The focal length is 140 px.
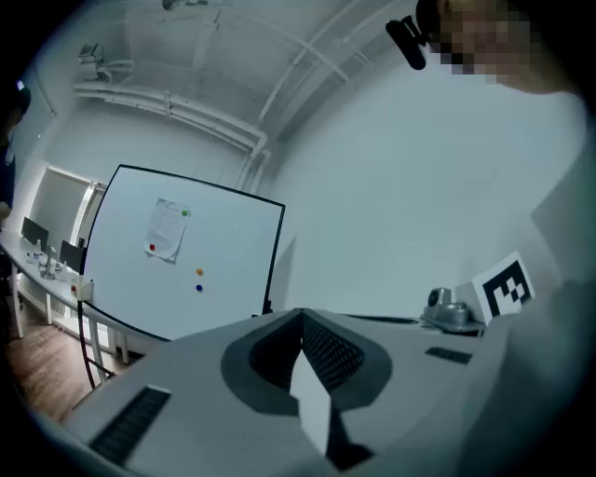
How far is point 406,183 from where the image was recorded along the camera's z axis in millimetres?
452

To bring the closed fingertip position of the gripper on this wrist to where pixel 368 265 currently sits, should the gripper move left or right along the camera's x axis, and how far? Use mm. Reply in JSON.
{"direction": "right", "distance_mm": 263}

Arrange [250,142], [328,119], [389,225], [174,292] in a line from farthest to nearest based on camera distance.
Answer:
[250,142] > [328,119] > [174,292] > [389,225]

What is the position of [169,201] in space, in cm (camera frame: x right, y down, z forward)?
(-69.3, -19.7, 58.3)

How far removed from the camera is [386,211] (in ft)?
1.663

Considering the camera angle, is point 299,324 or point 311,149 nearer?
point 299,324

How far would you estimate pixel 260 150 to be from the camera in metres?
1.531

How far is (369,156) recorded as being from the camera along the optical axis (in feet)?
2.095

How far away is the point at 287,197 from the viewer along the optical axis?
51.55 inches

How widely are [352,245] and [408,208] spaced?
0.893 ft

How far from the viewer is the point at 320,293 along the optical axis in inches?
25.98

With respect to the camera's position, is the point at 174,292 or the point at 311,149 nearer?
the point at 174,292

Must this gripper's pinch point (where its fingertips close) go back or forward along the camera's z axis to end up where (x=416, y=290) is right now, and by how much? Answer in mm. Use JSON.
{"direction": "forward", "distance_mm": 234}

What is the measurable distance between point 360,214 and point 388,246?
0.201 m

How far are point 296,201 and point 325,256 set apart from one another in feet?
1.973

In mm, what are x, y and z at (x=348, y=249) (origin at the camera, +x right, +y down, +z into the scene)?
(225, 49, 609)

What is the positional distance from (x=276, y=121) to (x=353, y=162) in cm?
169.5

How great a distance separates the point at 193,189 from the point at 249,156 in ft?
4.138

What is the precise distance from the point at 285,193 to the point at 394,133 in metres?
1.049

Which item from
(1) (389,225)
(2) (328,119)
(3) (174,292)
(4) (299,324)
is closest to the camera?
(4) (299,324)

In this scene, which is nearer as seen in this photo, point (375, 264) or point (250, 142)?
point (375, 264)

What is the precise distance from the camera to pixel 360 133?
0.727 metres

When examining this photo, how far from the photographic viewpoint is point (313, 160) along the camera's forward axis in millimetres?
1117

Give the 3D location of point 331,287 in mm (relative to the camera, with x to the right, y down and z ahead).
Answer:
(151, 228, 622)

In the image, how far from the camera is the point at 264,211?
2.603 ft

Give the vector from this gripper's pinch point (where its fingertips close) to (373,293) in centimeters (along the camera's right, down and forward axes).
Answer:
(26.6, 14.9, 34.6)

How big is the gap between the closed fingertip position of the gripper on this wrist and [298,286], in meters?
0.736
